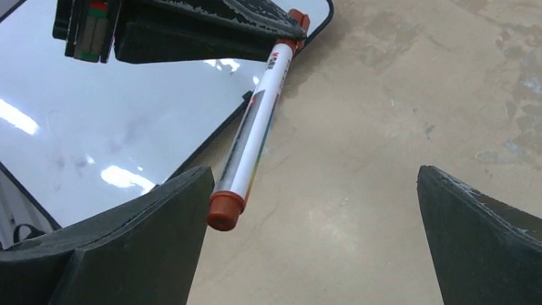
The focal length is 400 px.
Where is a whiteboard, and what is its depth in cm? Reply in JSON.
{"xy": [89, 129], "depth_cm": 46.1}
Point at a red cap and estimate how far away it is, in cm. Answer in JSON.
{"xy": [226, 202], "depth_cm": 11.2}
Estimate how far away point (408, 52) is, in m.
0.461
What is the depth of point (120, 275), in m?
0.074
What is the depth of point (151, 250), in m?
0.089
